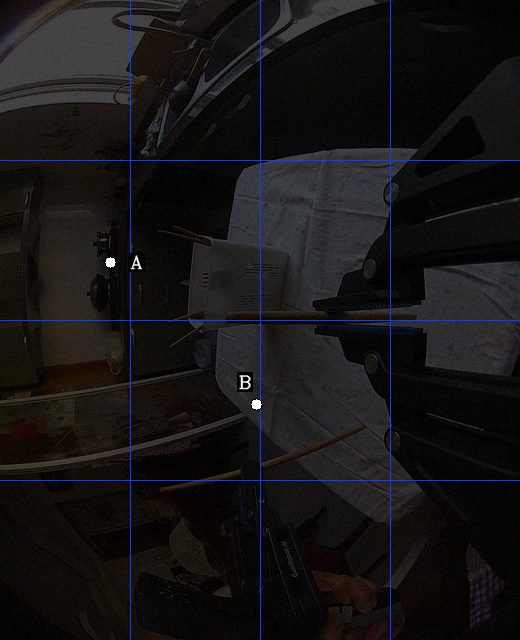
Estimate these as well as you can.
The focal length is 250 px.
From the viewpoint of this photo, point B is 55 centimeters away.
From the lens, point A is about 190 centimeters away.
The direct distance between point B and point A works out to 208 centimeters.
